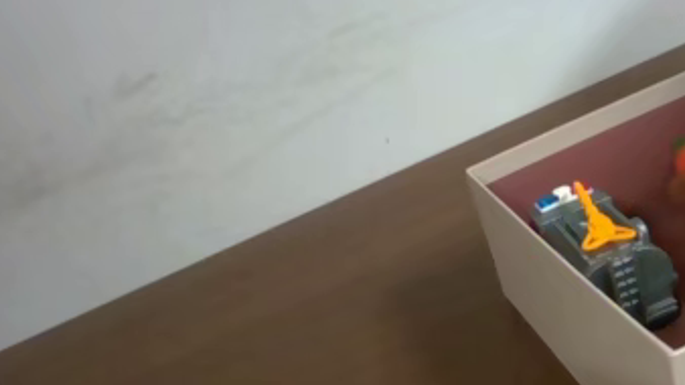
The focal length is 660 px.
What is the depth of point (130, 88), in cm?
55.2
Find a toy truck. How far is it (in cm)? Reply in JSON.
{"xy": [611, 252], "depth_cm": 29.8}
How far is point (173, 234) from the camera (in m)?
0.612
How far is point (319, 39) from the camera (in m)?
0.580
